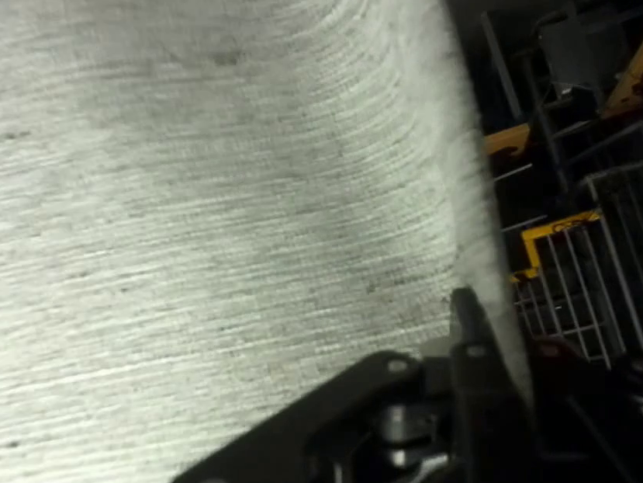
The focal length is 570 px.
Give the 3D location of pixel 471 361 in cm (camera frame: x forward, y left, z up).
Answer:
(12.0, -3.2, -2.6)

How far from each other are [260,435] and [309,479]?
0.038 feet

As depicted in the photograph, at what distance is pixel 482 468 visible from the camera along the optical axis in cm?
8.2

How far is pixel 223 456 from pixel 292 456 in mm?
11

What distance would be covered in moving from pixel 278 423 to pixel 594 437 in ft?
0.18

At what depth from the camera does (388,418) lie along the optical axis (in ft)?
0.38

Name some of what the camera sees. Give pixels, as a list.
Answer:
- curtain (167, 206)

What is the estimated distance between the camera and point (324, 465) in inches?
3.89

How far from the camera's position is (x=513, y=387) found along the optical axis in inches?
4.15

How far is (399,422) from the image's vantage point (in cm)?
11.9

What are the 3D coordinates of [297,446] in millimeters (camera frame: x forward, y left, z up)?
(97, 4, -35)

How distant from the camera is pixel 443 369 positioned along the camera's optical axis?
0.12 metres

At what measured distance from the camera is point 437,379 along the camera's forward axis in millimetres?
122

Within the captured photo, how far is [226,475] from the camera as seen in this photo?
0.09 m
